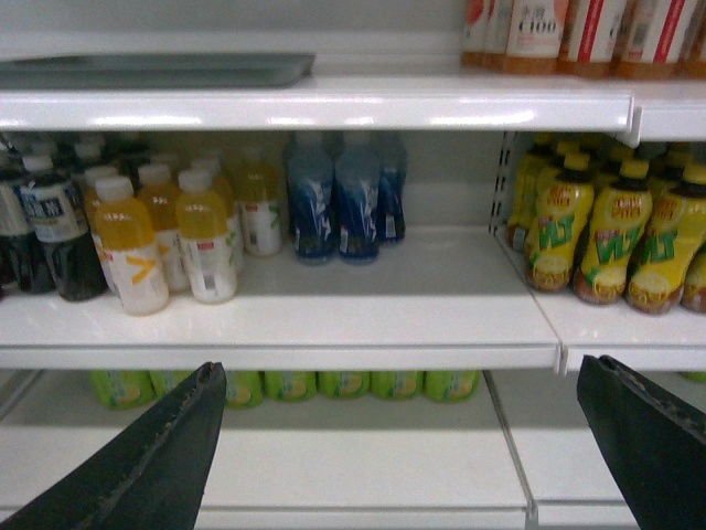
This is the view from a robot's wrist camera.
what depth is the spot at pixel [687, 241] at
A) 55.1 cm
B) 98.6 cm
C) 30.8 cm
-> A)
Estimate the real-world distance between the spot at pixel [687, 241] and the spot at pixel [237, 168].
A) 64.2 cm
B) 6.3 cm
C) 13.6 cm
D) 29.6 cm
-> A)
how far away is the spot at pixel [350, 170] from the camera in this shot
A) 67.3 cm
B) 39.7 cm
C) 193.2 cm
D) 114.1 cm
-> A)
Checking: how far is the spot at pixel [436, 502] from my camera right now?
A) 207.2 cm
B) 115.9 cm
C) 64.8 cm
D) 370.5 cm
-> C)
Where along the depth axis is the spot at pixel [520, 75], counting from the camera?
A) 353.9 cm
B) 101.0 cm
C) 189.1 cm
D) 54.0 cm
-> D)
Guess how far the spot at pixel [237, 168] is from the lens.
A) 44.3 cm
B) 71.6 cm
-> B)
